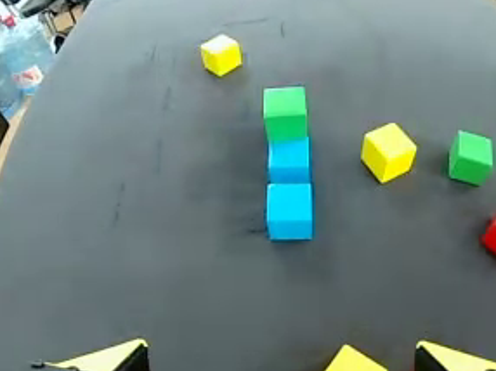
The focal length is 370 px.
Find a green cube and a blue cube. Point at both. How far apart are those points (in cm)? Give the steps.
Green cube: pixel (474, 153), depth ≈ 26.0 cm
Blue cube: pixel (288, 198), depth ≈ 25.0 cm
Difference in the image plane ≈ 15.4 cm
Depth difference = 26.0 − 25.0 = 1.0 cm
Straight-line distance = √(difference in the image plane² + depth difference²) = √(15.4² + 1.0²) = 15.4 cm
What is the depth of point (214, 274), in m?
0.256
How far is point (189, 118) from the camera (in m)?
0.339
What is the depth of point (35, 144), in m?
0.346
